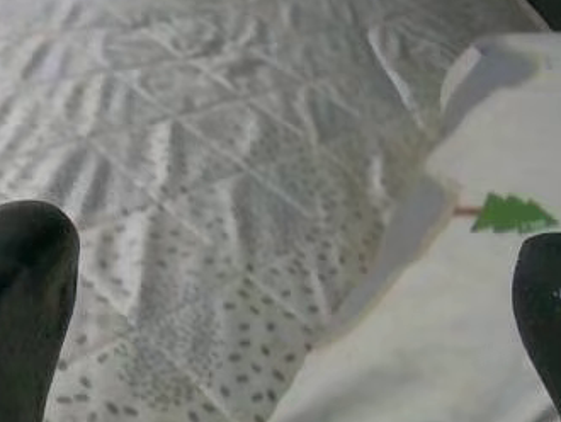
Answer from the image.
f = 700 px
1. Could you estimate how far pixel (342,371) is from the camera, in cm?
36.8
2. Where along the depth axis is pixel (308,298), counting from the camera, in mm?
488
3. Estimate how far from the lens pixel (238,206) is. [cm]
55.1
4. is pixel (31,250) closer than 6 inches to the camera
Yep
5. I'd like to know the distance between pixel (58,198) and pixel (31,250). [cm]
44.6
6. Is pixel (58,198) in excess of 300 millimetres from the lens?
Yep
